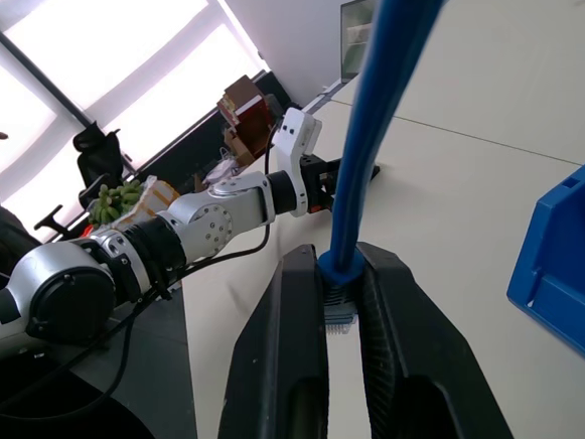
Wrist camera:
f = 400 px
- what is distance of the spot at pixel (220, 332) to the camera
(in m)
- Around 0.422 m
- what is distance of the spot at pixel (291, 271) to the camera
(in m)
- Around 0.078 m
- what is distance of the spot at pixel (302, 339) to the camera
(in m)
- Around 0.062 m
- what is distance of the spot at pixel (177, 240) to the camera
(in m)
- Around 0.366 m
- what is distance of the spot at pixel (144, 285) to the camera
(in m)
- Around 0.343 m
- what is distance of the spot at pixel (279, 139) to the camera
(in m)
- Around 0.427 m
